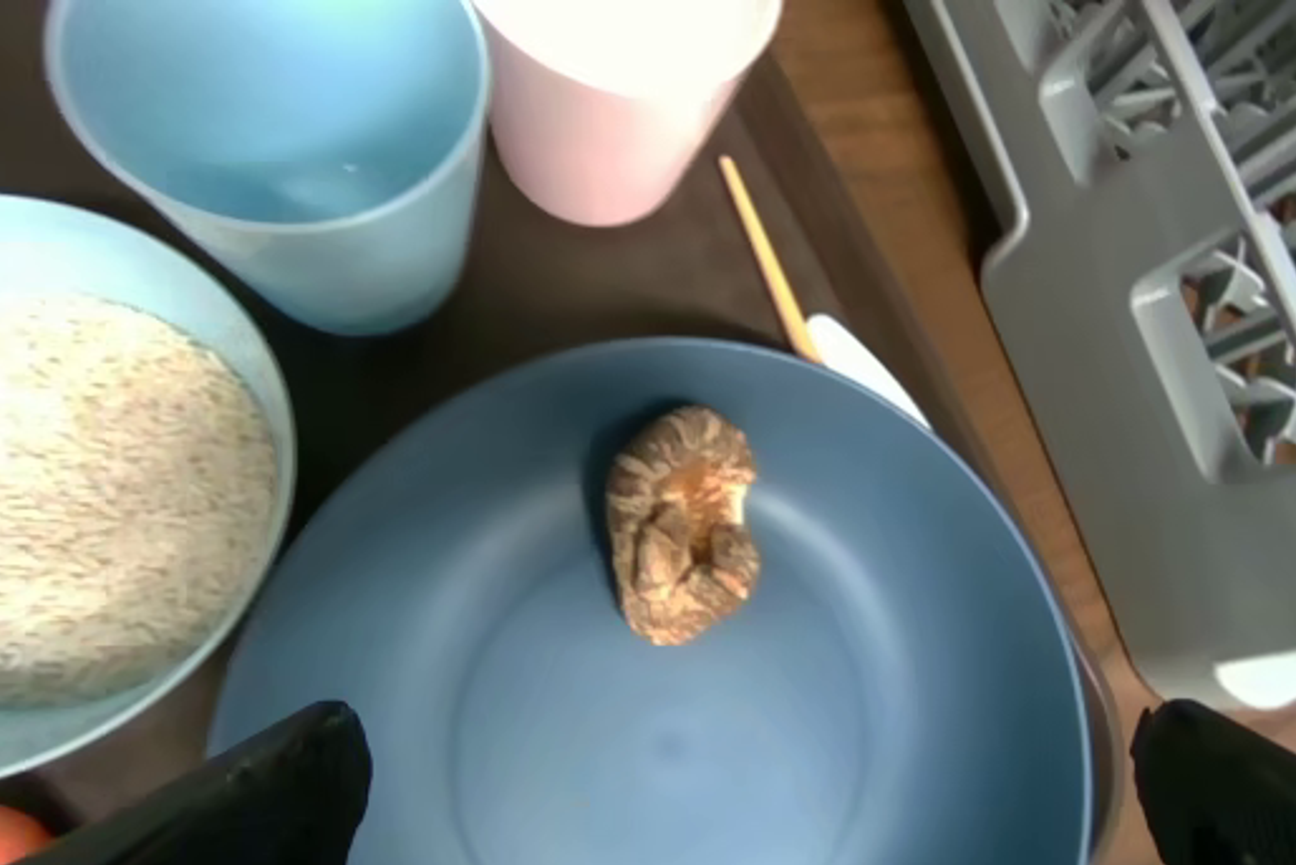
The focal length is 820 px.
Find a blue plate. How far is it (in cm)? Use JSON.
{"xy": [820, 760], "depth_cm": 23.6}
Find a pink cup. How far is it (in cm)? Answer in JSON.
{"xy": [613, 79], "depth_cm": 18.9}
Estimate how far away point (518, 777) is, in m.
0.213
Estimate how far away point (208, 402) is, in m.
0.202
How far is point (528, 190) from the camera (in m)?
0.243
